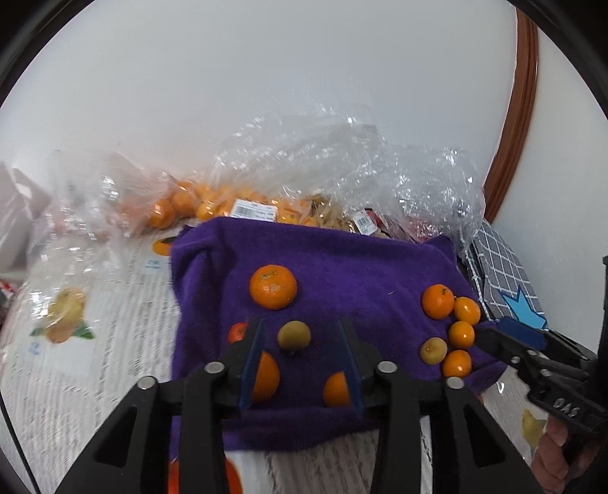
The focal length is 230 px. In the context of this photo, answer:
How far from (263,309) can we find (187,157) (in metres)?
0.279

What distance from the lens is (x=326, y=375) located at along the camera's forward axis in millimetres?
170

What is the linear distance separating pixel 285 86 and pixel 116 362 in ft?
1.332

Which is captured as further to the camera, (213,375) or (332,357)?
(332,357)

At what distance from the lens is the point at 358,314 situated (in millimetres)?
228

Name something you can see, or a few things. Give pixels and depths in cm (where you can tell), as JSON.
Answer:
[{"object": "yellow-green fruit", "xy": [293, 334], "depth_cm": 17.5}, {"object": "large mandarin", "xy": [273, 287], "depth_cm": 19.6}, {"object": "purple towel", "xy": [342, 274], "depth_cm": 27.3}, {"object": "white wall", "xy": [260, 57]}, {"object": "fruit-printed tablecloth", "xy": [95, 342]}, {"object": "small red fruit", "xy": [238, 333]}]

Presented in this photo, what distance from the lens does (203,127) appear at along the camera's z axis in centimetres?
29.5

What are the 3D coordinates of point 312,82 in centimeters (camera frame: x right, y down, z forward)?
(1.9, -28.8, 28.9)

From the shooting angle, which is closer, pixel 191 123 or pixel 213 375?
pixel 213 375

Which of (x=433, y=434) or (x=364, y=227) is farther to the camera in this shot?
(x=364, y=227)

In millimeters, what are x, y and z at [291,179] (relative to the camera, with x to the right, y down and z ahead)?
(-13, -122, 326)

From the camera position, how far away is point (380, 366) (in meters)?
0.078

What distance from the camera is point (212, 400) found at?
0.062m

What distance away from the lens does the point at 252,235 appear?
25.6 centimetres

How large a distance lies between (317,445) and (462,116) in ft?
2.102

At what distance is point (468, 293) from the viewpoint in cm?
25.4

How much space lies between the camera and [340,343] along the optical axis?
0.101 metres

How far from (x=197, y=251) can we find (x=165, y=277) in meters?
0.055
